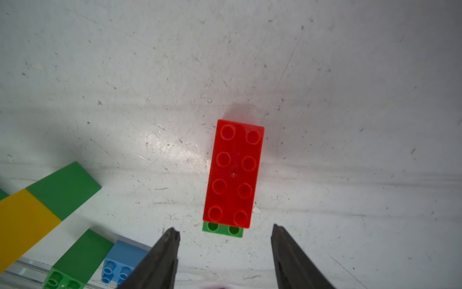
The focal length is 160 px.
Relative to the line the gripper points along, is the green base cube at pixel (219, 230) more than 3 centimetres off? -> nope
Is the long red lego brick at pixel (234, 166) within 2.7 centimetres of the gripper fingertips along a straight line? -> nope
